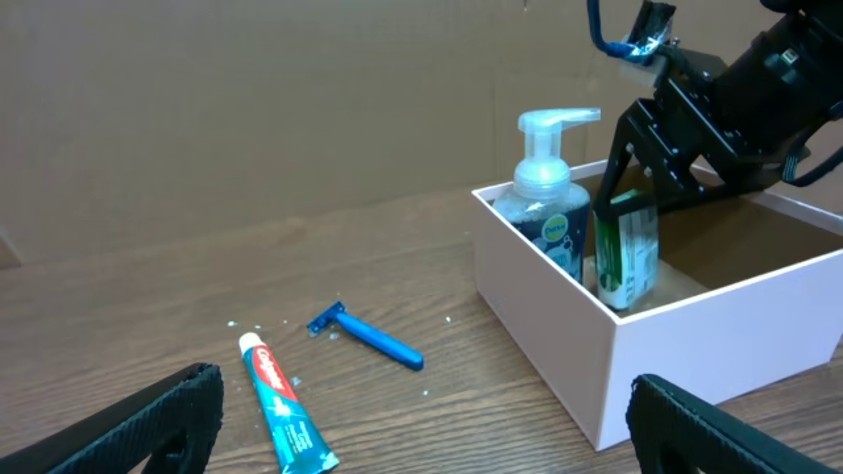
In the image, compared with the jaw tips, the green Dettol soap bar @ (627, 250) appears higher.
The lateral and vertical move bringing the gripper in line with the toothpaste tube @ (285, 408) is 9.4 centimeters to the left and 15.9 centimeters down.
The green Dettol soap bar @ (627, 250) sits 34.4 centimeters from the camera.
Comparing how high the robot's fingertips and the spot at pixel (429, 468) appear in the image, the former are higher.
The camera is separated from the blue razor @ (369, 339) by 35.1 centimeters.
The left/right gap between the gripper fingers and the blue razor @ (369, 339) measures 4.4 centimeters to the left.
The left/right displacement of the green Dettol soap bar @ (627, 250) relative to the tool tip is 16.5 centimeters to the right.
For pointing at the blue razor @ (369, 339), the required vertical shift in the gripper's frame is down.
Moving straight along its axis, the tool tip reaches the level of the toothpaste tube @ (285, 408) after 13.8 centimeters.
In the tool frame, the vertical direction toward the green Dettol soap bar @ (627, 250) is down.
